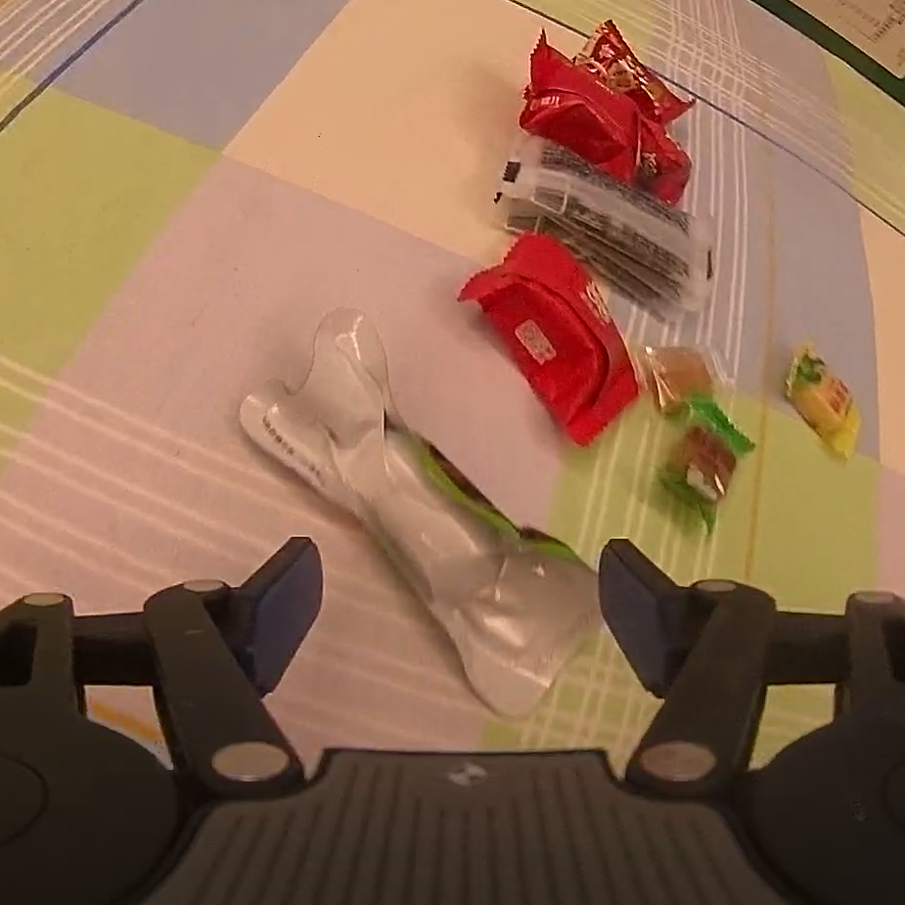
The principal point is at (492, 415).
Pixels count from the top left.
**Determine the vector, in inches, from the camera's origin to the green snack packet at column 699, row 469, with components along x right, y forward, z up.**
(3.0, 9.1, -1.2)

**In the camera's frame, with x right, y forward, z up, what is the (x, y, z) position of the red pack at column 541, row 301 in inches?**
(0.9, 8.8, 0.9)

